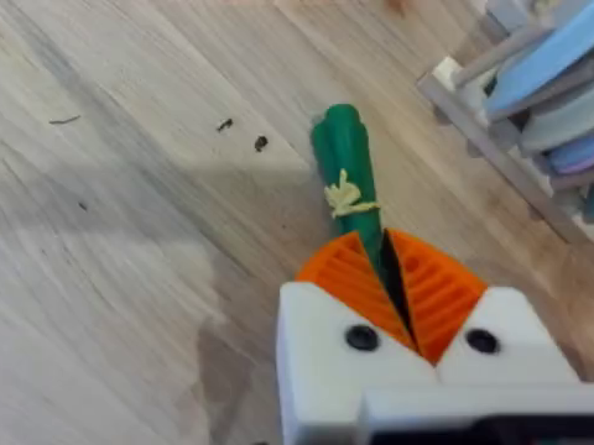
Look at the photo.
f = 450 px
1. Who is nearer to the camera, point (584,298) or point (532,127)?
point (532,127)
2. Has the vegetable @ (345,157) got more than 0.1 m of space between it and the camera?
yes
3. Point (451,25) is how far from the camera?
about 0.257 m
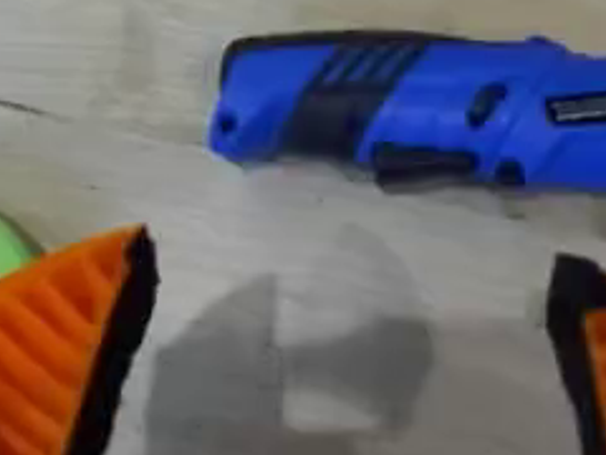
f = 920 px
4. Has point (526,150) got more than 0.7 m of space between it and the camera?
no
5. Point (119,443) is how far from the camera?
about 0.315 m
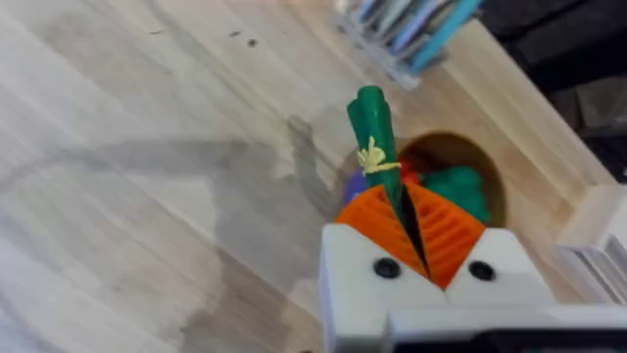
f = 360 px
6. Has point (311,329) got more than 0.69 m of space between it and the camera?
no
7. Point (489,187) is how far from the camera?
about 0.336 m
